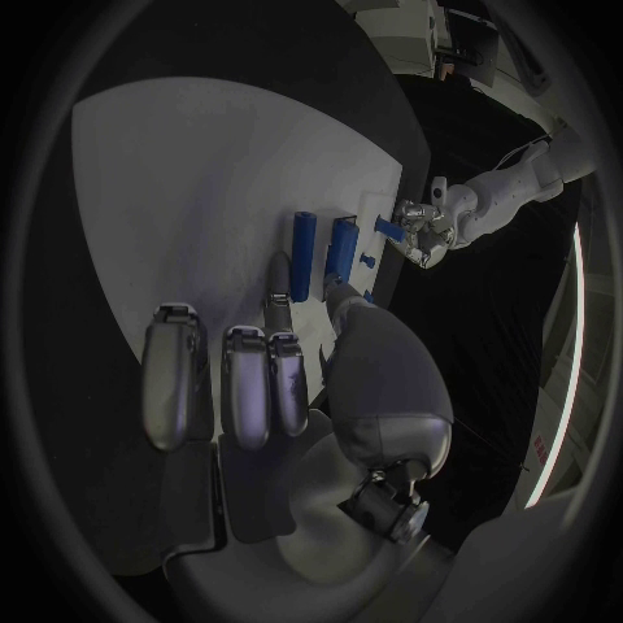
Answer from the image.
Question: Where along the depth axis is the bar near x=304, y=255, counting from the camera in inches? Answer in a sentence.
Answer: I'd estimate 4.7 inches.

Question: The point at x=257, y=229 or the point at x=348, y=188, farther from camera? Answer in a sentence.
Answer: The point at x=348, y=188 is more distant.

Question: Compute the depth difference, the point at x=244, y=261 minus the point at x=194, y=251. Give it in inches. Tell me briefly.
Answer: About 1.1 inches further away.

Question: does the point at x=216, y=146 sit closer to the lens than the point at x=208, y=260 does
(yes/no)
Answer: yes

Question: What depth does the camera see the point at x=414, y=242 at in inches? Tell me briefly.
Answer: About 10.8 inches from the camera.

